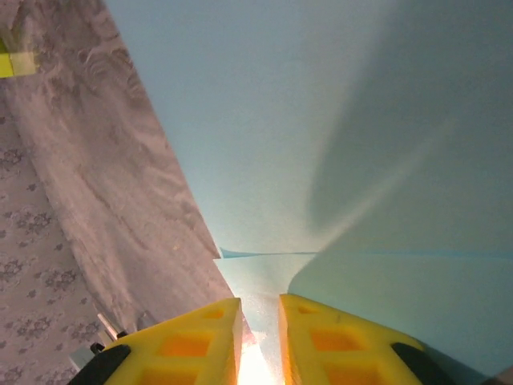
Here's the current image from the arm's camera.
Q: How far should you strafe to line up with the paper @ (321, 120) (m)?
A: right by 0.012 m
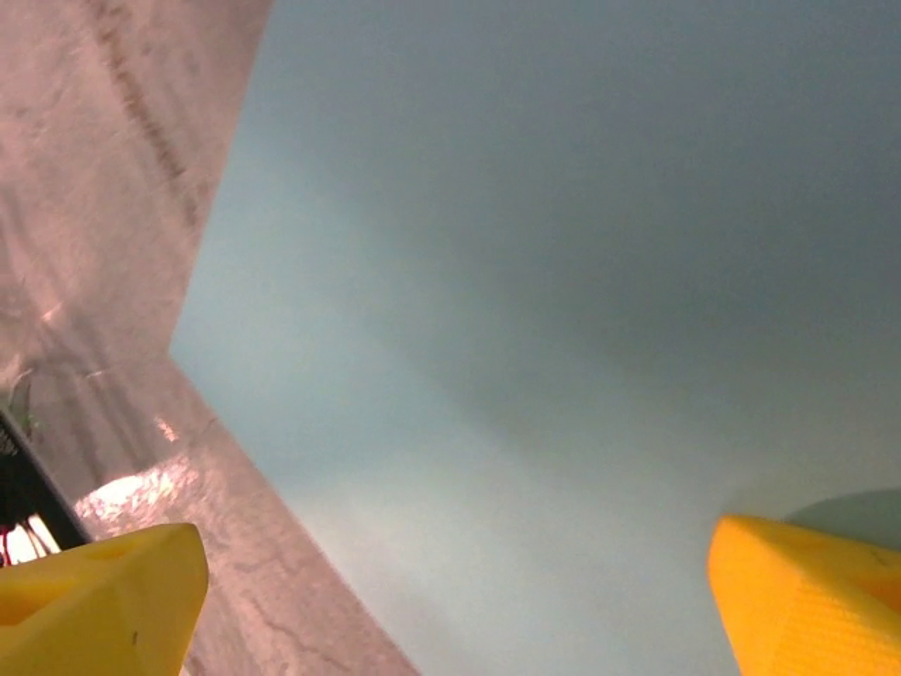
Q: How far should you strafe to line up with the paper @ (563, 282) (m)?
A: right by 0.020 m
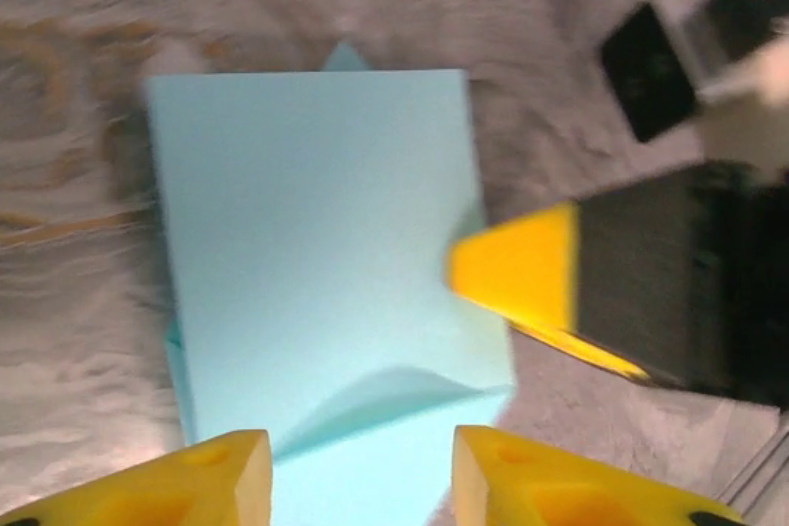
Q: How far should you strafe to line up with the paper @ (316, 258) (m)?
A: left by 0.011 m
